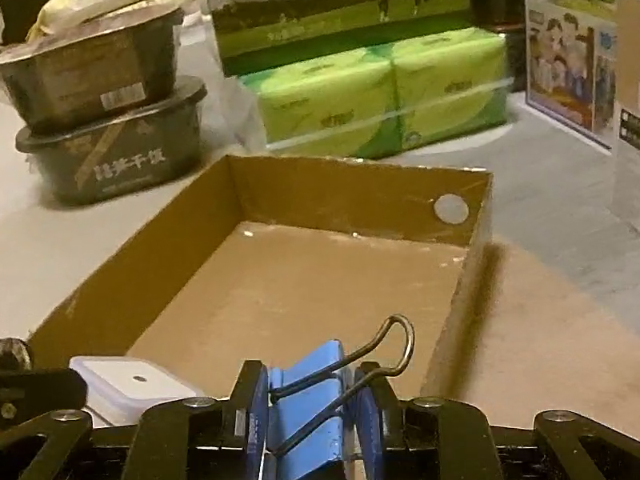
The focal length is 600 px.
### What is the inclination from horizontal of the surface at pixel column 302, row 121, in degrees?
~84°

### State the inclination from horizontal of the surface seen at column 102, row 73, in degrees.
~81°

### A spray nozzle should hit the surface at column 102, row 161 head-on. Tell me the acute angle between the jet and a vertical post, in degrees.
~81°

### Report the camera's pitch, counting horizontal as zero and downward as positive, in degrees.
~33°

